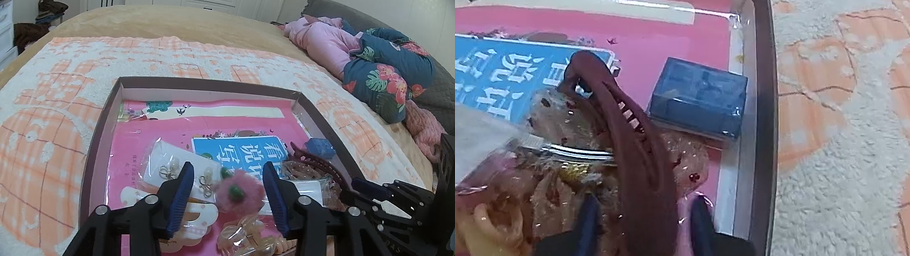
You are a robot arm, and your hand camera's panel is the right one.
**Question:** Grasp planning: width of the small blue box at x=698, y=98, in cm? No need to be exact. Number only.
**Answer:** 4

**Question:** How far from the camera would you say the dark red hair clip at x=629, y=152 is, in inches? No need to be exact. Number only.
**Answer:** 5

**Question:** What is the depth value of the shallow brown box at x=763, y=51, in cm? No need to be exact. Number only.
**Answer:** 19

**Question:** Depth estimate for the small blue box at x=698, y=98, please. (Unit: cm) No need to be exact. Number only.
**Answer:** 17

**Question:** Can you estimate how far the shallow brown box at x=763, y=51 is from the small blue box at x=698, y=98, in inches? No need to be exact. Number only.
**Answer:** 2

